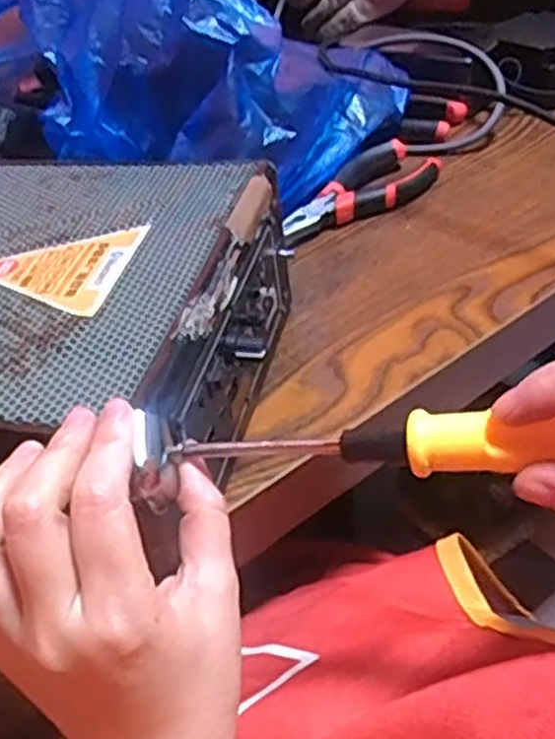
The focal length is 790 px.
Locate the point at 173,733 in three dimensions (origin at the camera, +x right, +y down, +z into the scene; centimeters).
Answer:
(-3.1, 11.1, 24.6)

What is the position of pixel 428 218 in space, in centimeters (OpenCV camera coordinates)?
(10.0, -10.0, 51.8)

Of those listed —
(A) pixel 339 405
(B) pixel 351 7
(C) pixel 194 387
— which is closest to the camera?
(C) pixel 194 387

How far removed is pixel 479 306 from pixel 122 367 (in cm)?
23.1

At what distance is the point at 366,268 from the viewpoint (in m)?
0.48

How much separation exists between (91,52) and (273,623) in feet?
1.18

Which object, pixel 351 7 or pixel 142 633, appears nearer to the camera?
pixel 142 633

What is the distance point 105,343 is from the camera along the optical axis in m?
0.30

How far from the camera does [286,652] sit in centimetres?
33.2

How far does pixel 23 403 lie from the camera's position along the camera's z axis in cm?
28.1

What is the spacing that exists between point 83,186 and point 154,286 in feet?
0.36

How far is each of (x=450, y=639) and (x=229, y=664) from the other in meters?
0.10

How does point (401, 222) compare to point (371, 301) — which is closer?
point (371, 301)

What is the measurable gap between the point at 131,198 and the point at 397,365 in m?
0.16

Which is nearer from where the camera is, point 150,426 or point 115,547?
point 115,547

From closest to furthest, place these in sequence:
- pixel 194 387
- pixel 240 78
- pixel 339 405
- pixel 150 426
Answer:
pixel 150 426 → pixel 194 387 → pixel 339 405 → pixel 240 78

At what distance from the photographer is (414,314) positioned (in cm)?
44.4

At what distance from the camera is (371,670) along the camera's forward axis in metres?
0.30

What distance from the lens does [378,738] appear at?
0.788 feet

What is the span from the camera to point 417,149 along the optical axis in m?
0.57

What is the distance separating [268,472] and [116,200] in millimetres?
153

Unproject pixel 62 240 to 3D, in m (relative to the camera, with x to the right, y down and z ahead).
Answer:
(-0.100, -0.060, 0.367)

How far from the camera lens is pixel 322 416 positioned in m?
0.39
